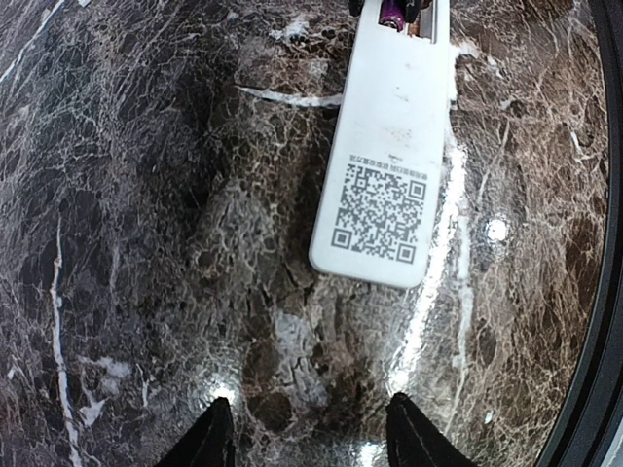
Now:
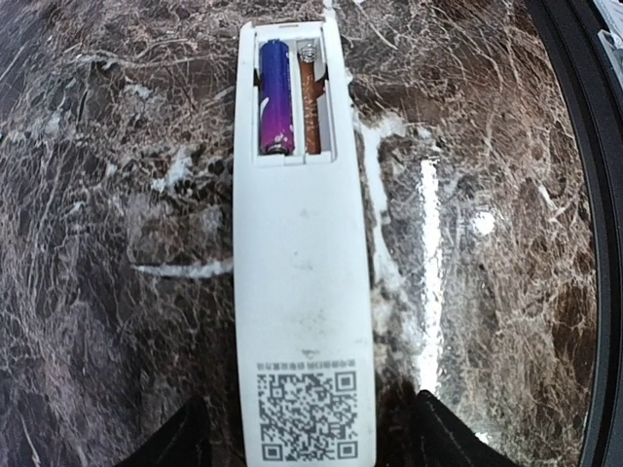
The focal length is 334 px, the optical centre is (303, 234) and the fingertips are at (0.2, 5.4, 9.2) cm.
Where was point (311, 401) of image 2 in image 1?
[387, 197]
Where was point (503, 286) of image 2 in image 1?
[533, 190]
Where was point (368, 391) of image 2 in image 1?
[432, 205]
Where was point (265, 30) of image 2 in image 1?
out of view
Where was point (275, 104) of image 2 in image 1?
out of view
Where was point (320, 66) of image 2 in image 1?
out of view
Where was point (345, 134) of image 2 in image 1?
[443, 31]
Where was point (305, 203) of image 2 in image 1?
[409, 60]
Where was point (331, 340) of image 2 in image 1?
[413, 154]
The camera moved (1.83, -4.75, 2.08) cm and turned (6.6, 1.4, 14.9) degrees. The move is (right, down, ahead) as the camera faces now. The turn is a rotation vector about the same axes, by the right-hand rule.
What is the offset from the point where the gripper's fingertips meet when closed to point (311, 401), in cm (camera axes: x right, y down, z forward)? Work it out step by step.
In image 1: (387, 197)
Lens distortion: too large to triangulate
Depth ≈ 7.7 cm
Right of the camera ≈ 0.2 cm
Down from the camera ≈ 4.2 cm
From the fingertips = (right, down, depth) - fingertips = (0.2, 4.2, 7.7) - (0.2, 5.4, 9.2) = (0.0, -1.2, -1.5) cm
Between the fingers? maybe
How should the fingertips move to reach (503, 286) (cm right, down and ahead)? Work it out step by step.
In image 1: (533, 190)
Lens distortion: too large to triangulate
Depth ≈ 10.2 cm
Right of the camera ≈ 7.0 cm
Down from the camera ≈ 1.8 cm
From the fingertips = (right, down, depth) - fingertips = (7.0, 1.8, 10.2) - (0.2, 5.4, 9.2) = (6.8, -3.6, 1.0) cm
Between the fingers? no
